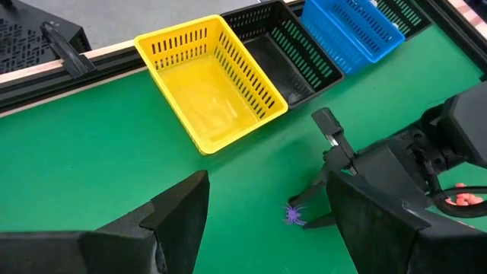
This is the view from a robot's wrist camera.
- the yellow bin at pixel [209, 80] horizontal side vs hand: left
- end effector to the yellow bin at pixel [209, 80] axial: 23.4 centimetres
